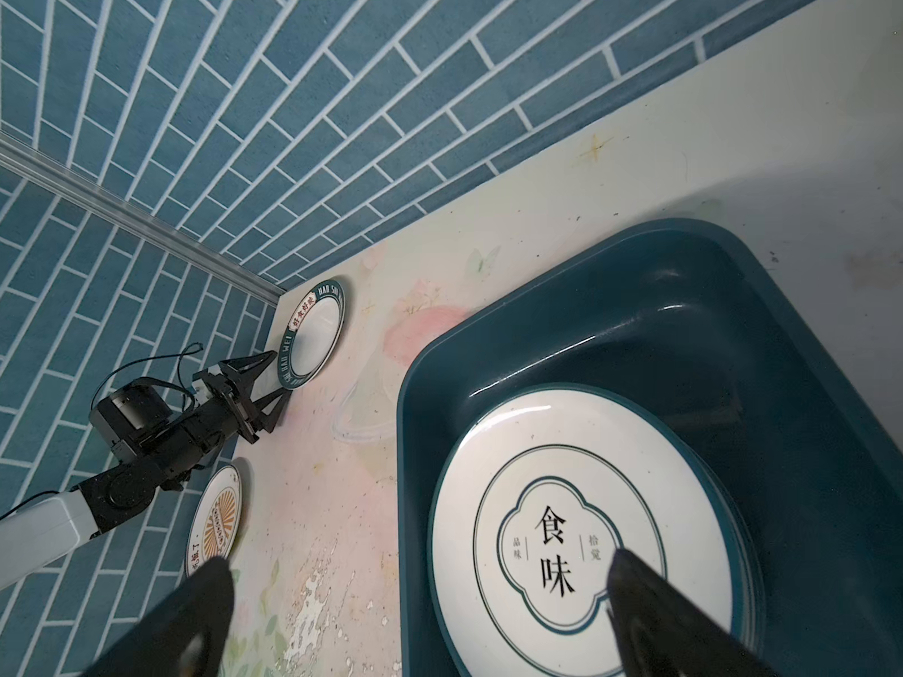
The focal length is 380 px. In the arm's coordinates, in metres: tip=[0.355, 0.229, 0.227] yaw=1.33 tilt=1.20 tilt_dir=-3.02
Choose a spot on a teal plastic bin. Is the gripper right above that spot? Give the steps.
Teal plastic bin: pixel (801, 410)
Where the gripper would land: (657, 601)
Gap right in the picture ≈ 0.100 m
Gap up in the picture ≈ 0.073 m
Picture right, in the arm's axes = (cos(yaw), sin(yaw)) = (cos(1.33), sin(1.33)) = (0.238, 0.971)
Picture up, in the arm's axes = (-sin(yaw), cos(yaw)) = (-0.971, 0.238)
Move = gap right × picture right + gap up × picture up = 0.100 × (0.238, 0.971) + 0.073 × (-0.971, 0.238) = (-0.047, 0.114) m
Goal = tip + move = (0.355, 0.229) + (-0.047, 0.114) = (0.308, 0.343) m
Length of the move = √((-0.047)² + 0.114²) = 0.123 m
Lined up (within 0.02 m)? 0.123 ≥ 0.02, so no
